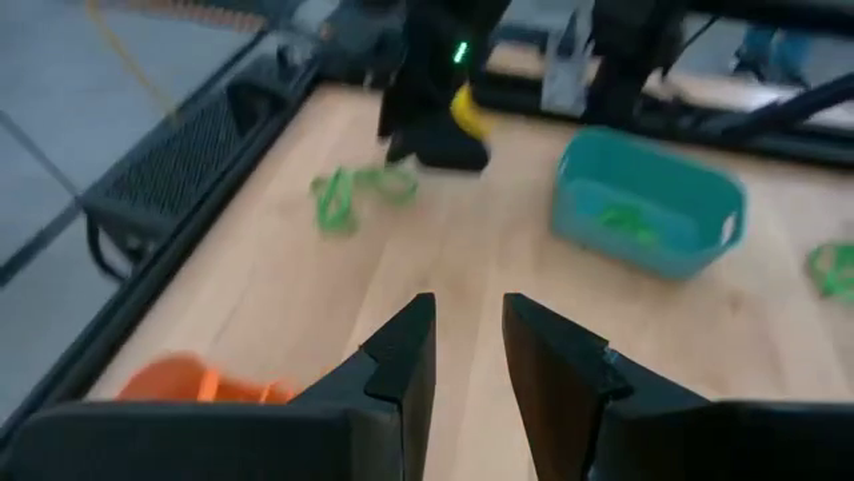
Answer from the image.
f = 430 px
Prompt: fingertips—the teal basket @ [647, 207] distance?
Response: My estimate: 38.2 centimetres.

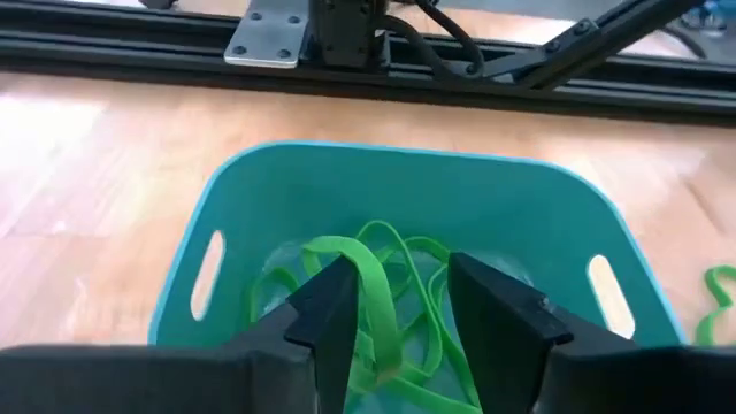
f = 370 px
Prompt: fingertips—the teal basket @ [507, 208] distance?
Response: My estimate: 8.2 centimetres.

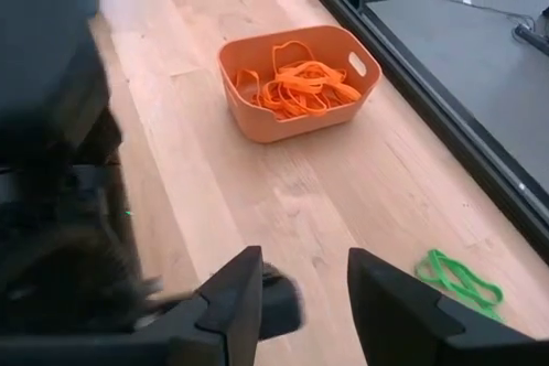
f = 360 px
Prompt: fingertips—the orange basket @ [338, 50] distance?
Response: My estimate: 35.0 centimetres.

